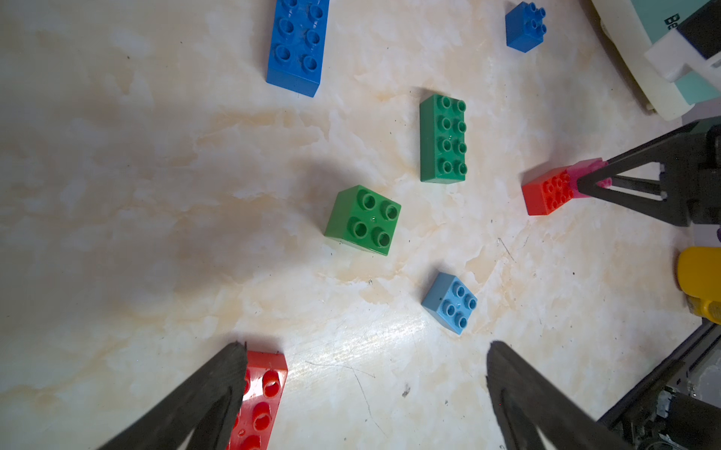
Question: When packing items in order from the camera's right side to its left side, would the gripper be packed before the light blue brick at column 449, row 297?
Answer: No

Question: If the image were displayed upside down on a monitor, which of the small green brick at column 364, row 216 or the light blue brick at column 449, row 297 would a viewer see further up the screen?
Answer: The light blue brick

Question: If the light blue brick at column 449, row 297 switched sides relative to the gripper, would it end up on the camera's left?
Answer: Yes

